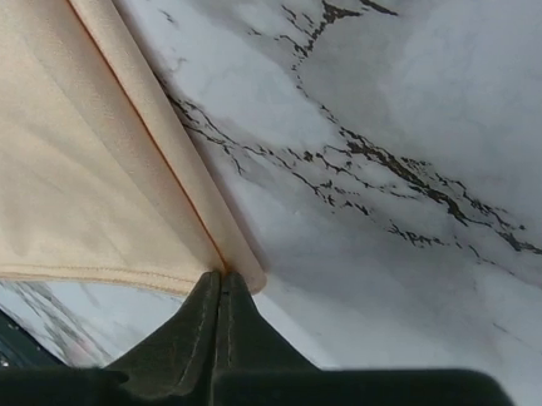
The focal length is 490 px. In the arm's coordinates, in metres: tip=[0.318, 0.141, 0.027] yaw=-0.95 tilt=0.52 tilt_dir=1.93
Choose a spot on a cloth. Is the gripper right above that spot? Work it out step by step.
Cloth: at (6, 114)
Where the gripper would land: (235, 266)
Error right in the picture ~ -0.091 m
Error up in the picture ~ 0.027 m
Picture right, in the arm's axes = (cos(yaw), sin(yaw)) = (cos(-0.95), sin(-0.95)) = (0.582, -0.813)
Picture up, in the arm's axes = (-sin(yaw), cos(yaw)) = (0.813, 0.582)
Move = error right * picture right + error up * picture up = -0.091 * (0.582, -0.813) + 0.027 * (0.813, 0.582) = (-0.031, 0.090) m
New position = tip + move = (0.318, 0.141) + (-0.031, 0.090) = (0.287, 0.231) m
Length of the move = sqrt((-0.031)**2 + 0.090**2) = 0.095 m
Lined up (within 0.02 m)? 0.095 >= 0.02, so no
